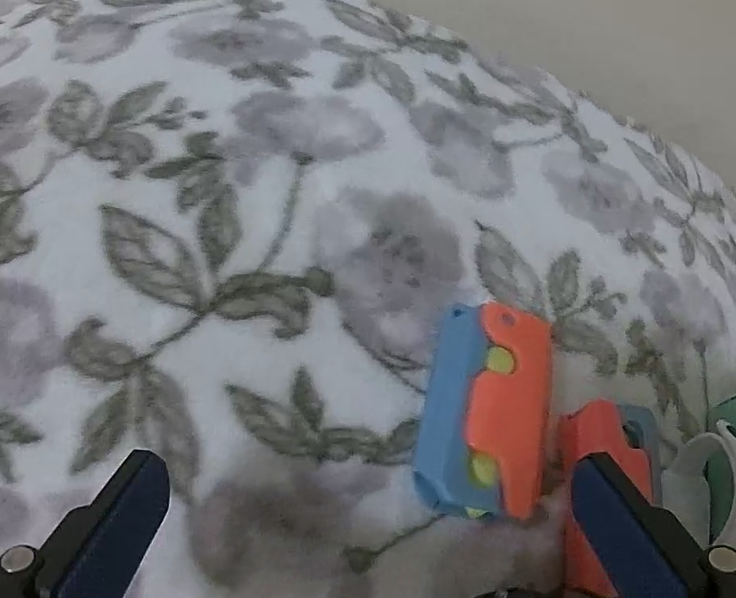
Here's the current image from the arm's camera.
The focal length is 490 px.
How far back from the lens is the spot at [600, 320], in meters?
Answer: About 0.198 m.
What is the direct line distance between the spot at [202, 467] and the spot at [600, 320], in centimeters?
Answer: About 16.9 cm.
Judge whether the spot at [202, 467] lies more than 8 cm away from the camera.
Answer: Yep.
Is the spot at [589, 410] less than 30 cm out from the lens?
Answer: Yep.
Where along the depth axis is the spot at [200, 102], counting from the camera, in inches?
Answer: About 8.0 in.
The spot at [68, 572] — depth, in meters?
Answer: About 0.060 m.
